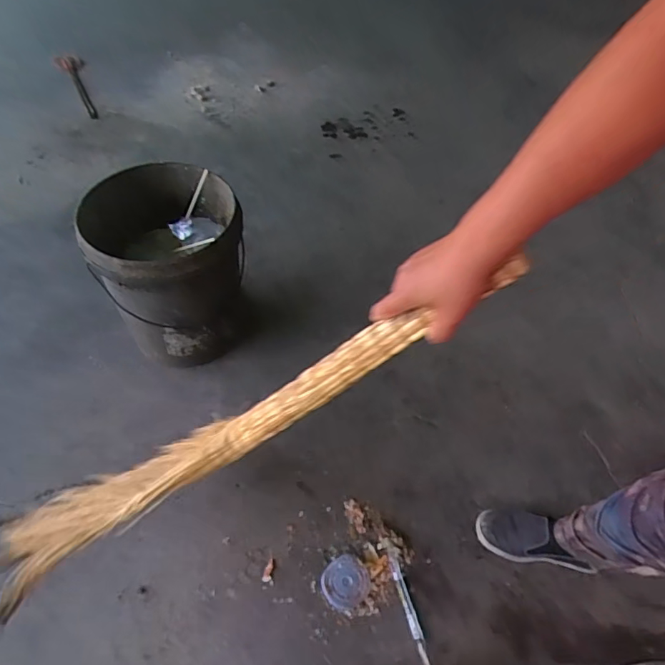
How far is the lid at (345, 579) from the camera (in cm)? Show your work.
Opposite edges: (346, 553), (346, 613)
Real size ≈ 11.1 cm
Size in the image = 613 - 553 = 60 px
Focal length ≈ 500 px
Distance from the camera = focal length × real size / size in the image = 500 × 11.1 / 60 = 92.5 cm
